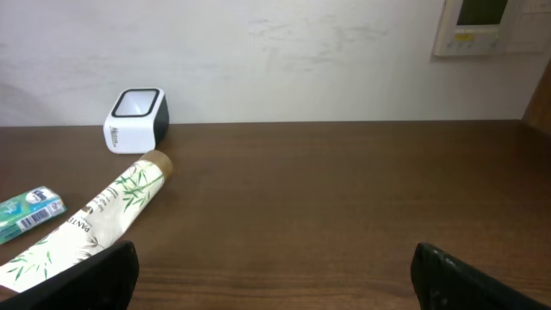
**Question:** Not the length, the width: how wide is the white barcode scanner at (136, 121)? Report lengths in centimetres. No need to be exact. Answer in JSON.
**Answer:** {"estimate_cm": 12}

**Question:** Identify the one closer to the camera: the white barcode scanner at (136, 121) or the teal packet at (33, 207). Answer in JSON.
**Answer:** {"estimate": "teal packet"}

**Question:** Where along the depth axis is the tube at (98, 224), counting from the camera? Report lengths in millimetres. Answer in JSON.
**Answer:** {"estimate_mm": 299}

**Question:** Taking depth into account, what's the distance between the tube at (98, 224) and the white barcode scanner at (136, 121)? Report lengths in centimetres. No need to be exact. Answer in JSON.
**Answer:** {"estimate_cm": 24}

